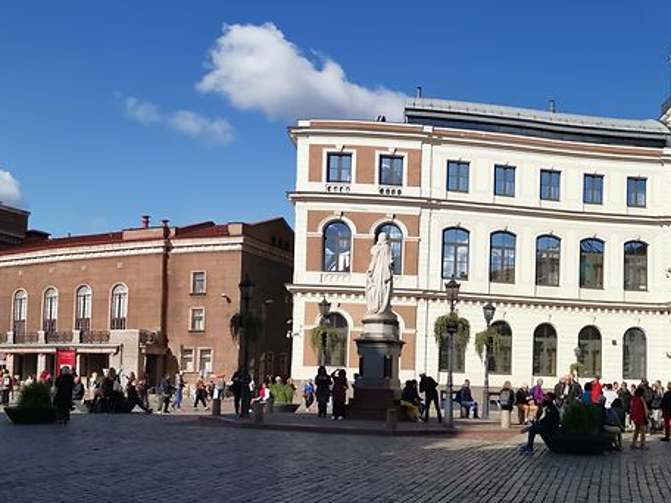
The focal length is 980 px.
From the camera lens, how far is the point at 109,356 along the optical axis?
62.4 m

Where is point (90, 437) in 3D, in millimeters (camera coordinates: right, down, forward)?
(-5531, 4201, 21922)

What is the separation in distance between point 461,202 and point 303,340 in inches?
479

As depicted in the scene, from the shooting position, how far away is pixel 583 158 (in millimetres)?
58937

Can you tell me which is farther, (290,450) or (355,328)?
(355,328)

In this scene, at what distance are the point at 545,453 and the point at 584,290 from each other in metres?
38.4

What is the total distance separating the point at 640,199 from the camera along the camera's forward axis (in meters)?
59.3

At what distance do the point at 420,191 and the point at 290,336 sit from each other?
471 inches

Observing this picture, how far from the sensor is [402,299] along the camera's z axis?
55.4 metres

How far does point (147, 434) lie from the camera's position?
23269mm

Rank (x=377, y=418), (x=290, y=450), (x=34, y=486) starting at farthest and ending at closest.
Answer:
1. (x=377, y=418)
2. (x=290, y=450)
3. (x=34, y=486)

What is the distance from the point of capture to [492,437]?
26058 mm

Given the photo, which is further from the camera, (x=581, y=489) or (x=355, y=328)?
(x=355, y=328)

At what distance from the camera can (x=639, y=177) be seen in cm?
5933

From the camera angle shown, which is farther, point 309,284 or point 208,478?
point 309,284

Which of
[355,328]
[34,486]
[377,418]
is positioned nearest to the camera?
[34,486]

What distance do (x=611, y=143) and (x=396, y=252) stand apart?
58.3 ft

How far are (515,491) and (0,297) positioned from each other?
209 feet

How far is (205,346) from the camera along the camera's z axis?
60609 mm

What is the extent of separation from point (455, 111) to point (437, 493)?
2049 inches

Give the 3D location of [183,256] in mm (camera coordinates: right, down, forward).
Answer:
(-9740, 334, 62340)

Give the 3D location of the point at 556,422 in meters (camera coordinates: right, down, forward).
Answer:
(4.57, 3.56, 20.73)

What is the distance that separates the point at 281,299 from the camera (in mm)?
66160
